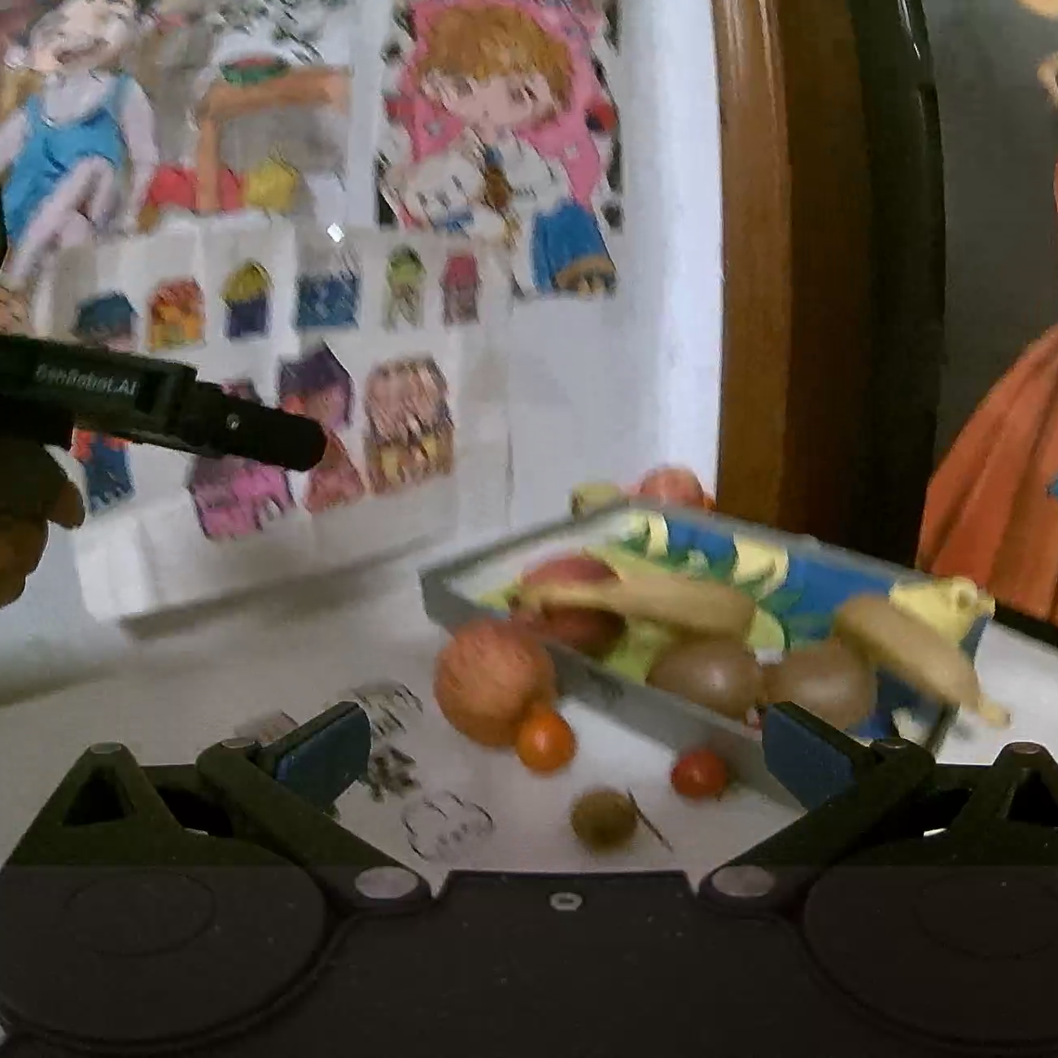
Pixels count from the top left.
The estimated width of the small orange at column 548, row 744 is 0.030 metres.
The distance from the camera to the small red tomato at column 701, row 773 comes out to 0.271 metres.
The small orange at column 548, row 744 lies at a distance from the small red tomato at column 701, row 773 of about 0.076 metres.
